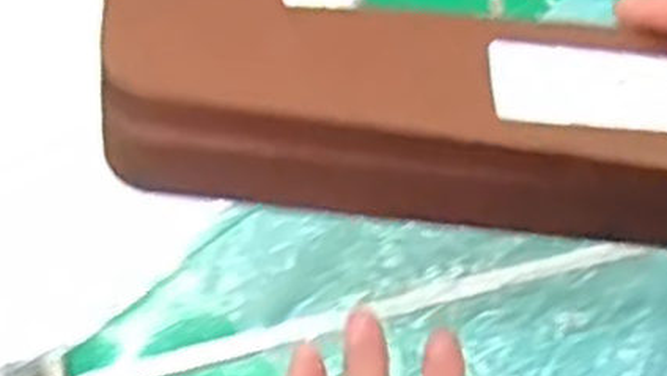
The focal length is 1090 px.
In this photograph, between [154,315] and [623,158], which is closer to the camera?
[623,158]

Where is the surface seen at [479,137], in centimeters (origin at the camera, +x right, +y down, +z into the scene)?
(4.4, -1.5, 32.7)

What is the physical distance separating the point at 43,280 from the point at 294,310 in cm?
11.5

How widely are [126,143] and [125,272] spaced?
0.179 metres

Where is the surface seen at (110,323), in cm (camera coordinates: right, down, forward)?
(-9.7, 5.9, 49.2)

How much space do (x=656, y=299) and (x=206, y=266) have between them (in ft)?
0.649

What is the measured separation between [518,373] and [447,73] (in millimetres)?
160

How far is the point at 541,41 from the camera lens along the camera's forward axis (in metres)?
0.352

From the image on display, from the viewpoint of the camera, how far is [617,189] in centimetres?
33.3

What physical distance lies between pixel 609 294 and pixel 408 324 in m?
0.087

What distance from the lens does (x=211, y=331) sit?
1.562ft

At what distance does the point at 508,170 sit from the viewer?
0.333 meters

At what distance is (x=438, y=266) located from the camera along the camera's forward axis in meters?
0.474

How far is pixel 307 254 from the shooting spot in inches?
18.85

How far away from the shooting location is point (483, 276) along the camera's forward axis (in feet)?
1.537

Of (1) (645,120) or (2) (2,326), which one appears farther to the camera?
(2) (2,326)

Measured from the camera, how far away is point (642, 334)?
44.6 cm

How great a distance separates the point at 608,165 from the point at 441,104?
55mm

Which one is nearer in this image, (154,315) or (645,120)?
(645,120)

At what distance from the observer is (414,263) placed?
1.554 ft

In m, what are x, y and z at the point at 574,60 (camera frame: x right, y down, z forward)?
(0.078, -0.041, 0.346)
